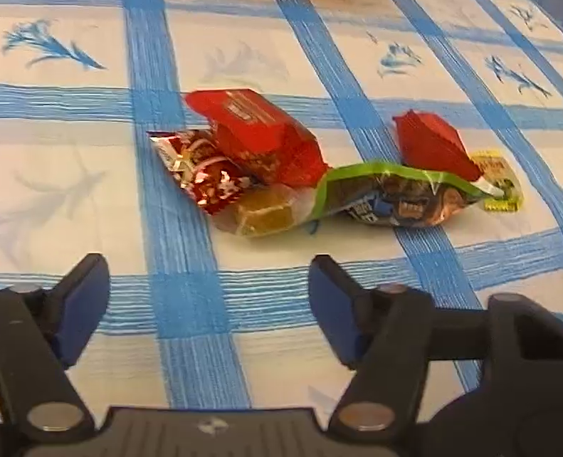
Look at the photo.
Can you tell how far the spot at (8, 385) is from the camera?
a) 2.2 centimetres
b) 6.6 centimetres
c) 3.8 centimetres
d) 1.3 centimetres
b
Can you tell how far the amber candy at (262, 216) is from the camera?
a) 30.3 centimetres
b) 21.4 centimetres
b
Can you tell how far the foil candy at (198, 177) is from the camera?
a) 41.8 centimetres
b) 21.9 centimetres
b
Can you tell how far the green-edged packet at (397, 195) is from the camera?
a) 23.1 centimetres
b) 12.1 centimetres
a
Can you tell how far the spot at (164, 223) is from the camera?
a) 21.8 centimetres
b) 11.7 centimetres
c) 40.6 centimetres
a
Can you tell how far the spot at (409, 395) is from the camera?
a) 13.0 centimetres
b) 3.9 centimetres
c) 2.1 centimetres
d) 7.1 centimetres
d
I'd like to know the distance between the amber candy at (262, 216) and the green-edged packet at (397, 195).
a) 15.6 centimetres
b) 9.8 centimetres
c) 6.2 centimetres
c
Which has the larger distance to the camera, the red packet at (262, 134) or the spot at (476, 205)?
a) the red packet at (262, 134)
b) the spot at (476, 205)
b
